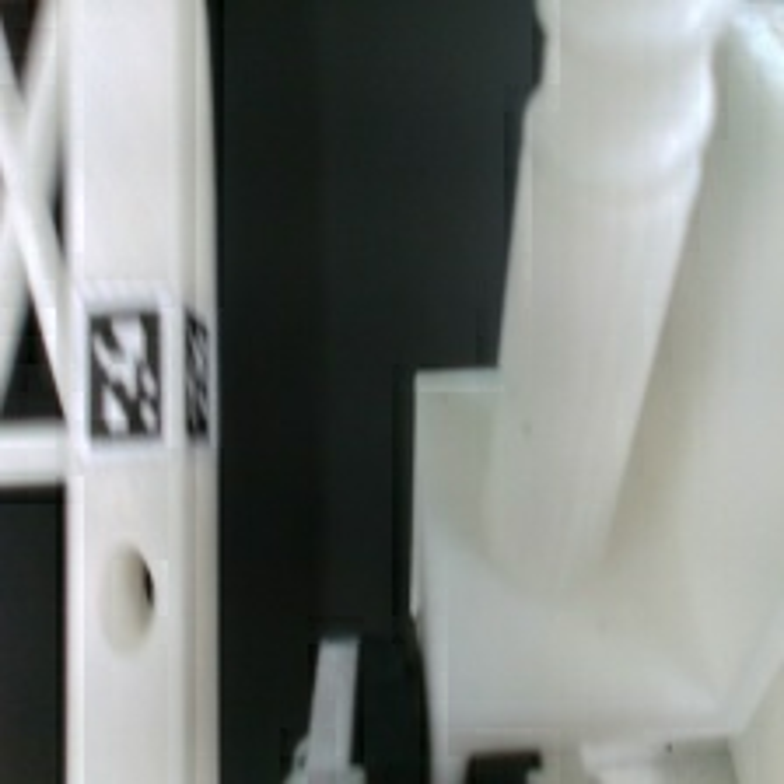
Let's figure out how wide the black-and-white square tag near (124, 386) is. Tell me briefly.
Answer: The breadth of the black-and-white square tag near (124, 386) is about 1.8 centimeters.
